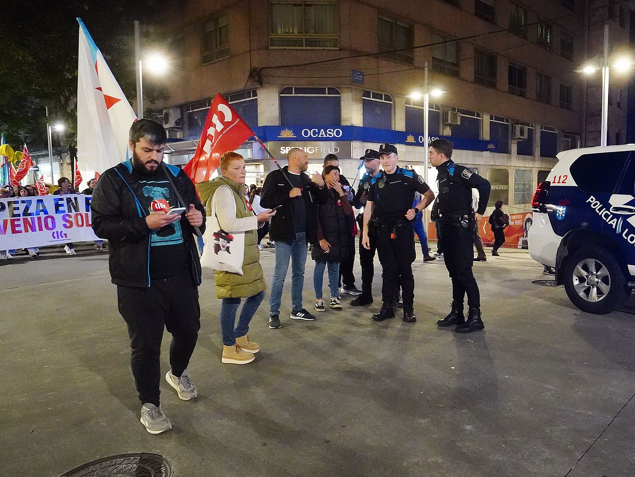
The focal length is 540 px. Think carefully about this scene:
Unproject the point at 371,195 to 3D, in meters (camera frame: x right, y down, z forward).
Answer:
(0.64, -0.51, 6.38)

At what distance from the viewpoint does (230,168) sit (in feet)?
15.7

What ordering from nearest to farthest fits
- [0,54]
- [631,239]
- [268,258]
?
[631,239], [268,258], [0,54]

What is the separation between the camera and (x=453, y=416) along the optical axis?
12.0 feet

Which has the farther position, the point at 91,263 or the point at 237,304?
the point at 91,263

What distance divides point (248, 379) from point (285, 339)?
1.17 metres

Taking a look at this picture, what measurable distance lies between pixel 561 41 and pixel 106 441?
39.3m

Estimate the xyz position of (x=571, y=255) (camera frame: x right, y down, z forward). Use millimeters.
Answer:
(3204, 220, 6590)

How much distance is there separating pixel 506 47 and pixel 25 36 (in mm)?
24259

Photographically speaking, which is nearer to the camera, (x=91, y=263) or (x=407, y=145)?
(x=91, y=263)

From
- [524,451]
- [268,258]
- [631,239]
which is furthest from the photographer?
[268,258]

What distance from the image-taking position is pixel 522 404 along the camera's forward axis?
12.5 feet

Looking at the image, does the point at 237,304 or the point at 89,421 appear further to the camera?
the point at 237,304

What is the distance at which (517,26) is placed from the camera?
3143 centimetres

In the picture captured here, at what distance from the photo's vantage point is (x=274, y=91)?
23464mm

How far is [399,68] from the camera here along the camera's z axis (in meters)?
25.1

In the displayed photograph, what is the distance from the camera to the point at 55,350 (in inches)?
221

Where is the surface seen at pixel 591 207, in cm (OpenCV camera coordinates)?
(337, -38, 642)

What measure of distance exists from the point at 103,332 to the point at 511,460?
4.74m

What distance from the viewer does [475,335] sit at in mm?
5667

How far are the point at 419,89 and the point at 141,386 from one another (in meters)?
23.9

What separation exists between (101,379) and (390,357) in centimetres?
253

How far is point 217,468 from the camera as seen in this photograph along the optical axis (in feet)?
10.2
